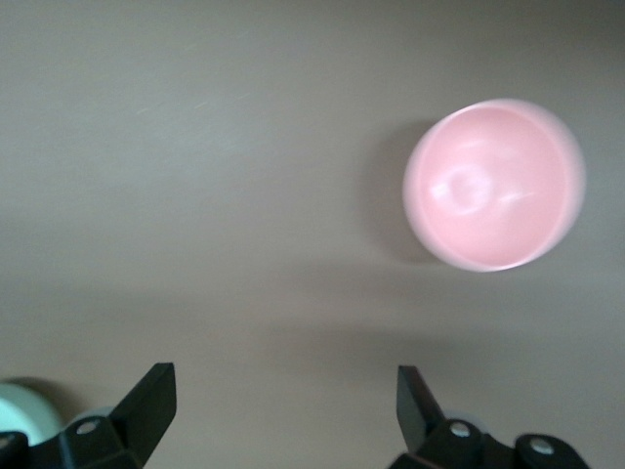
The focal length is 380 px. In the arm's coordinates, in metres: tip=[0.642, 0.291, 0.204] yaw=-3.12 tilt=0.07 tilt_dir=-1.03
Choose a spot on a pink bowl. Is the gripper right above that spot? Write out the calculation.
Pink bowl: at (493, 183)
Where the gripper would land: (309, 285)
Error right in the picture ≈ 0.172 m
Error up in the picture ≈ 0.095 m
Picture right, in the arm's axes = (cos(yaw), sin(yaw)) = (cos(-3.12), sin(-3.12)) = (-1.000, -0.022)
Picture up, in the arm's axes = (-sin(yaw), cos(yaw)) = (0.022, -1.000)
Move = error right × picture right + error up × picture up = 0.172 × (-1.000, -0.022) + 0.095 × (0.022, -1.000) = (-0.170, -0.099) m
Goal = tip + move = (0.642, 0.291) + (-0.170, -0.099) = (0.472, 0.192) m
Length of the move = √((-0.170)² + (-0.099)²) = 0.197 m
Lined up (within 0.02 m)? 0.197 ≥ 0.02, so no
